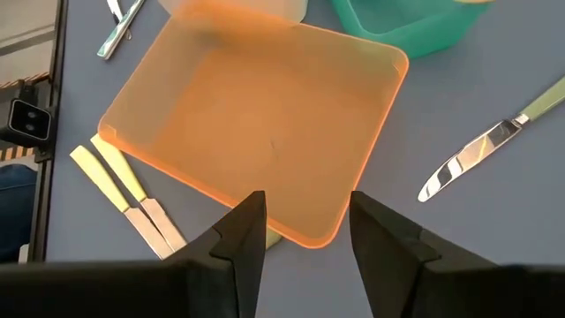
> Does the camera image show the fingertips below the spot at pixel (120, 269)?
No.
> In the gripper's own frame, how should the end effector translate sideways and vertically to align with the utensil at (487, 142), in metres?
You'd move 0.187 m right and 0.027 m down.
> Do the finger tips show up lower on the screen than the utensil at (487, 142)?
Yes.
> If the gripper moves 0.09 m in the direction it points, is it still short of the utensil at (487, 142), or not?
yes
